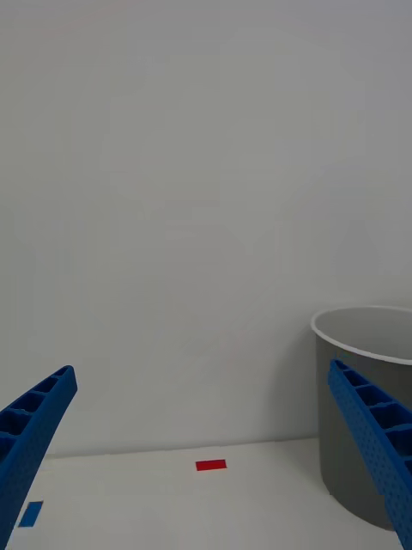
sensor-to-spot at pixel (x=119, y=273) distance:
19.0 in
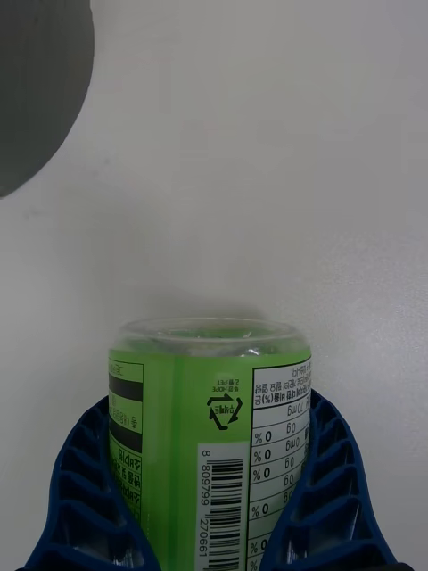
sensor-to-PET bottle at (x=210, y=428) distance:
3.5 in
